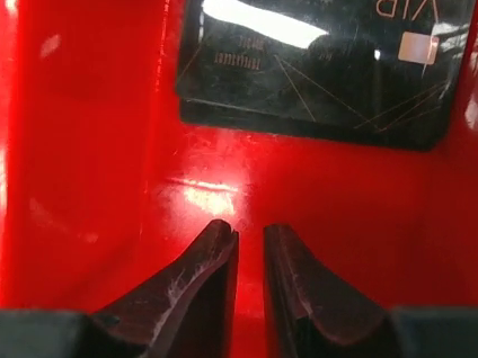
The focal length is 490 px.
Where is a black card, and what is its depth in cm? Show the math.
Location: (325, 33)
Endpoints: (184, 22), (463, 55)
Apparent size = sqrt((463 - 184)^2 + (55 - 22)^2) = 281 px
Actual size ≈ 8.8 cm
Distance from the camera = focal length * actual size / apparent size = 490 * 8.8 / 281 = 15.3 cm
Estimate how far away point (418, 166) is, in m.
0.160
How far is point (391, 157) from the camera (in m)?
0.161
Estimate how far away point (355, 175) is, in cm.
16.4
